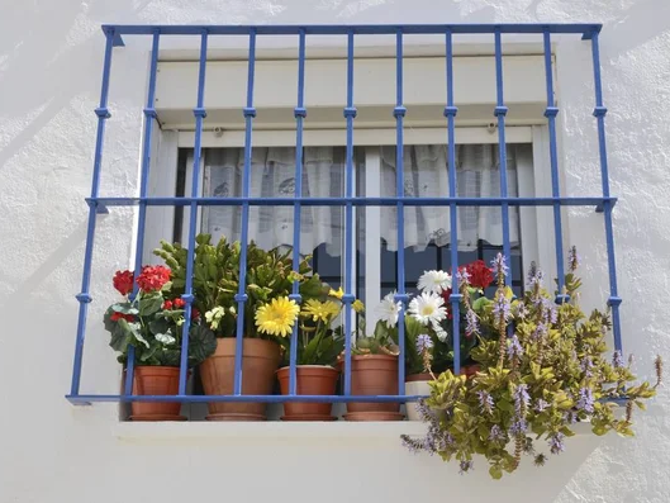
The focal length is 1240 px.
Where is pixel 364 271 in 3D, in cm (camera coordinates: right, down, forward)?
(12, 8, 512)

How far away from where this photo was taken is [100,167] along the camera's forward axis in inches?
193

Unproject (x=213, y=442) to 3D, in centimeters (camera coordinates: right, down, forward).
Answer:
(-43, 68, 442)

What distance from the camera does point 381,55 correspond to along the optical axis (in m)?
5.17

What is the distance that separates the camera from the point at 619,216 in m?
4.75

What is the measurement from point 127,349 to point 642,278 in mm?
1925

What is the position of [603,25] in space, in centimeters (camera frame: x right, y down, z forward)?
(109, -92, 505)

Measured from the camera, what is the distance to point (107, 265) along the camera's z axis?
4764 millimetres

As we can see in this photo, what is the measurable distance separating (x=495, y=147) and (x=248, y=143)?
1.14 m

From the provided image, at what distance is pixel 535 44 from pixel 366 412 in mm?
1709

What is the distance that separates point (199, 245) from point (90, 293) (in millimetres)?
449

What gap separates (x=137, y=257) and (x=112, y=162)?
0.42m

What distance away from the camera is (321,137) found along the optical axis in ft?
17.4

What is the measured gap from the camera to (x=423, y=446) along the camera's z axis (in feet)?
13.9

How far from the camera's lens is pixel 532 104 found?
16.8 feet

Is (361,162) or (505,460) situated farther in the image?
(361,162)

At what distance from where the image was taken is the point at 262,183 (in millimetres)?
5319

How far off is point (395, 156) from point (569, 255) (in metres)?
0.96

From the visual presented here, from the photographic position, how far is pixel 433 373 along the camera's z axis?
14.8 feet
